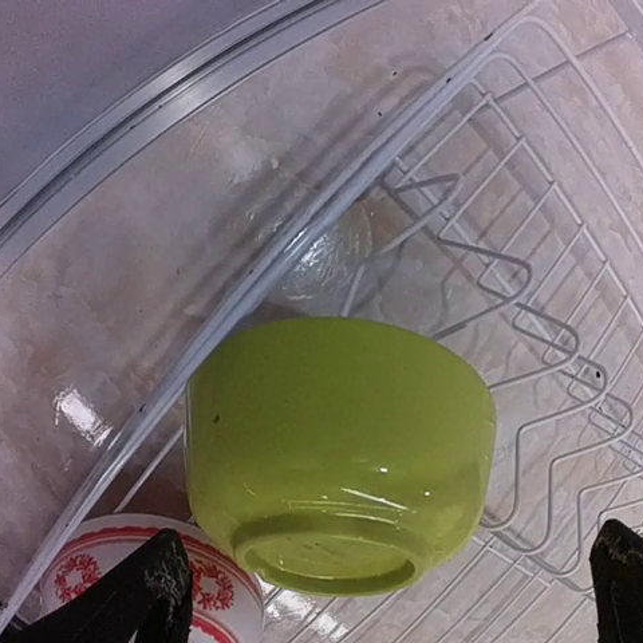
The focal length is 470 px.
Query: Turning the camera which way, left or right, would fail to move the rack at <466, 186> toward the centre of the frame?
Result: left
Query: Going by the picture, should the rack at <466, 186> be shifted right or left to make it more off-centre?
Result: right
